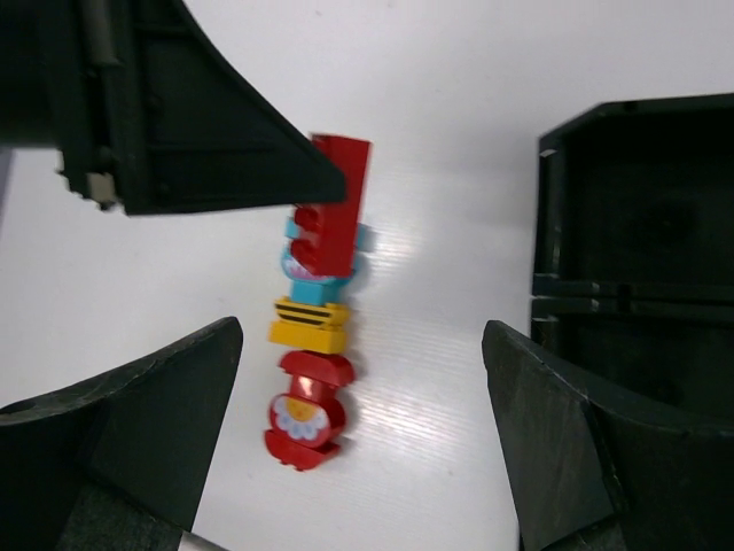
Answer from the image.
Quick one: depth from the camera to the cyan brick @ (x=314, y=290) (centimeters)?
around 39.6 cm
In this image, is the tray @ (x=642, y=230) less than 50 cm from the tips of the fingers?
yes
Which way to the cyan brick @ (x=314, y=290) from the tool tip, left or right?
left
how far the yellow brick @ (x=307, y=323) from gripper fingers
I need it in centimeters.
around 25.4 cm
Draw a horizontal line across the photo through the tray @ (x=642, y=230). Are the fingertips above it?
no
